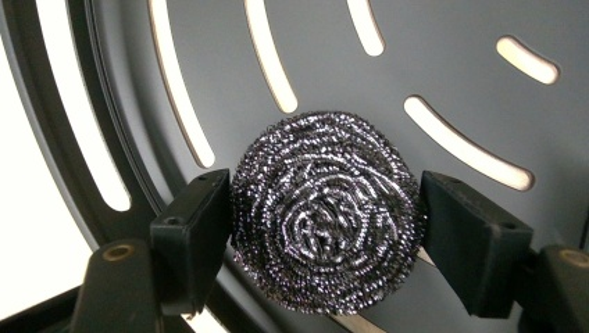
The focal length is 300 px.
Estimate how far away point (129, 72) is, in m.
0.126
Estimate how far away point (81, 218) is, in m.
0.081
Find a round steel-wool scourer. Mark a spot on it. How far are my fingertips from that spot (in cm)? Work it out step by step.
Where the fingertips would meet: pixel (317, 183), depth ≈ 11.2 cm
Round steel-wool scourer: pixel (329, 214), depth ≈ 7.2 cm
Forward = object depth − fingertip depth = 7.2 − 11.2 = -4.0 cm
Right of the fingertips ≈ 0.0 cm
Down from the fingertips ≈ 0.5 cm
Total distance = √(forward² + right² + down²) = √((-4.0)² + 0.0² + 0.5²) = 4.0 cm
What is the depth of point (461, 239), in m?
0.071
